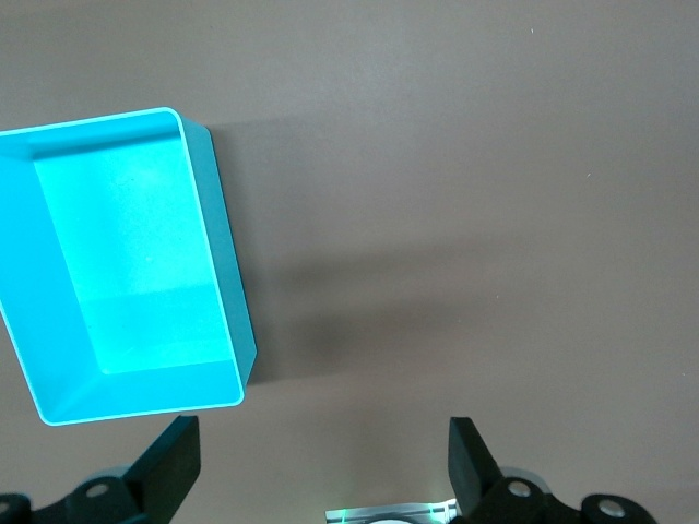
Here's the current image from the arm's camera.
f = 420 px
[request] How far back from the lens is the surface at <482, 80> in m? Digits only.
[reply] 0.475
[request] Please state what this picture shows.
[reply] The picture shows an empty bright blue rectangular container on a plain greyish-brown surface, with the black fingers of a gripper visible at the bottom edge.
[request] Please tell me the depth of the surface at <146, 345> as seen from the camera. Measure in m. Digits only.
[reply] 0.561
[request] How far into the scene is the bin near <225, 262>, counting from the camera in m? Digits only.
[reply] 0.476
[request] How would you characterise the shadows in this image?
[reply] Soft-edged and diffuse
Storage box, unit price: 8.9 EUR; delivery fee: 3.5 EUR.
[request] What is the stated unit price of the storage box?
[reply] The stated unit price of the storage box is 8.9 EUR.
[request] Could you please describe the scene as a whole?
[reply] An open, empty blue container rests on a smooth greyish-brown surface at the left, casting soft shadows to its right. Two black gripper fingers extend into view from the bottom, with part of a pale object visible between them. The remainder of the surface is largely bare.
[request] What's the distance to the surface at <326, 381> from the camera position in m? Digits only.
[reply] 0.572
